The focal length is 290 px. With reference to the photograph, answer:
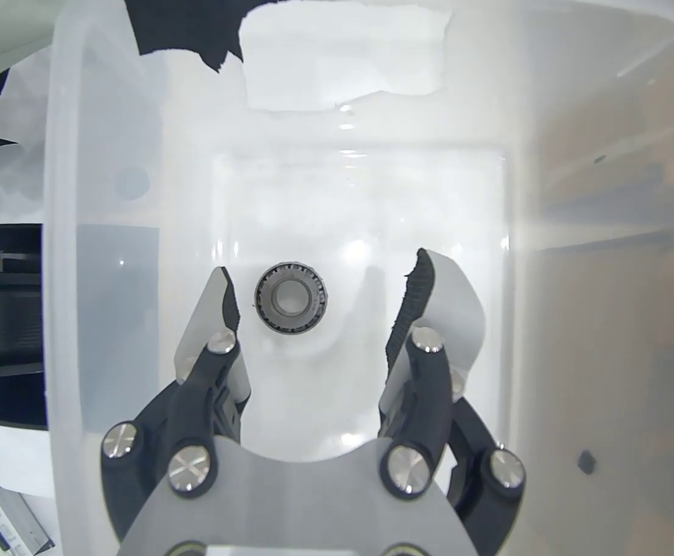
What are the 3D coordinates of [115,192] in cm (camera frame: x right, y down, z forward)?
(-7.7, -2.9, 9.2)

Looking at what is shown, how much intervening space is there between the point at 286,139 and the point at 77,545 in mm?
187

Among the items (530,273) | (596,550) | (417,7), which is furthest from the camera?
(530,273)

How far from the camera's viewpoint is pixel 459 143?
6.36 inches

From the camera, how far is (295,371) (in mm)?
166

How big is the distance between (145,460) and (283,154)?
151mm

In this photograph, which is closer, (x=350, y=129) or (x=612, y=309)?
(x=612, y=309)

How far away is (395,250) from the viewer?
16.6 centimetres

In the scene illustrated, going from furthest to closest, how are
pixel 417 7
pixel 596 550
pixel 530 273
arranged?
pixel 530 273, pixel 596 550, pixel 417 7

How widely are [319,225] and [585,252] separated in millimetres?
123

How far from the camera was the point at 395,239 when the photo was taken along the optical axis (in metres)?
0.166

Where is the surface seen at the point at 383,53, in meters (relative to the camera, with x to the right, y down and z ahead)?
(0.016, -0.076, 0.095)

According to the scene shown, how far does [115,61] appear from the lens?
79 mm

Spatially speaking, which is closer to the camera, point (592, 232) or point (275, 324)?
point (592, 232)

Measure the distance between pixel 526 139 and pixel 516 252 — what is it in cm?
6.0

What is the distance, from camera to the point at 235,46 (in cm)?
8.6

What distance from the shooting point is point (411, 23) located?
8.3cm

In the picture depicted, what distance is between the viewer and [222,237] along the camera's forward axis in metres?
0.162

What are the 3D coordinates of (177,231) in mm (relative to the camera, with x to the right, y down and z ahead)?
(-94, -27, 160)

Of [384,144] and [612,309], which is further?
[384,144]

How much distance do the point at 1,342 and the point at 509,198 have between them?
681 millimetres

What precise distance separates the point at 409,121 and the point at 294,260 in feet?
0.308

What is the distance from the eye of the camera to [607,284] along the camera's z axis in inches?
4.49
